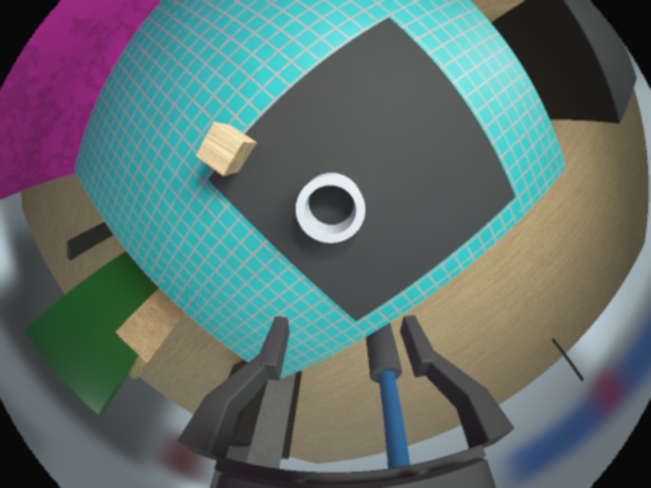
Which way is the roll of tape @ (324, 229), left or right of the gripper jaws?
left
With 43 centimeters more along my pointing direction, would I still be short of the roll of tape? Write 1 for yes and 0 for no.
0
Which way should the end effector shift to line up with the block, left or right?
left
